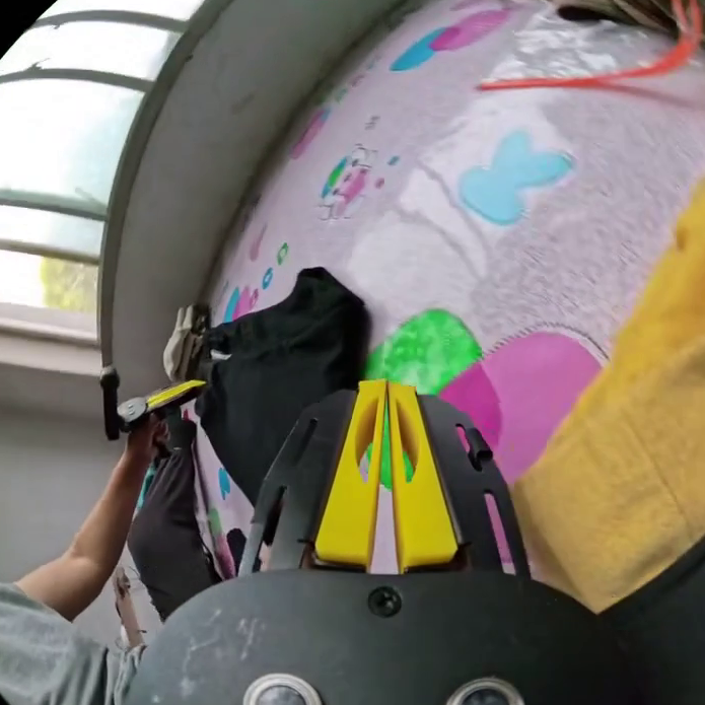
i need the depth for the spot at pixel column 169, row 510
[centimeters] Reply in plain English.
Around 61.3 centimeters.
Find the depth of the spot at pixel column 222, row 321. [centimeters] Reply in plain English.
Roughly 84.9 centimeters.
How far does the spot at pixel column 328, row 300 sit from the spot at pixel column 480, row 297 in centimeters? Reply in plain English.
About 17.2 centimeters.
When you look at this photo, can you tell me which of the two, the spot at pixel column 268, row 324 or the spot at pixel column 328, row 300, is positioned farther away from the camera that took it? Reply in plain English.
The spot at pixel column 268, row 324 is deeper.
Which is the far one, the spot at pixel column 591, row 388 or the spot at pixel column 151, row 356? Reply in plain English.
The spot at pixel column 151, row 356 lies farther out.
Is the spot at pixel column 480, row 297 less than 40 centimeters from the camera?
yes
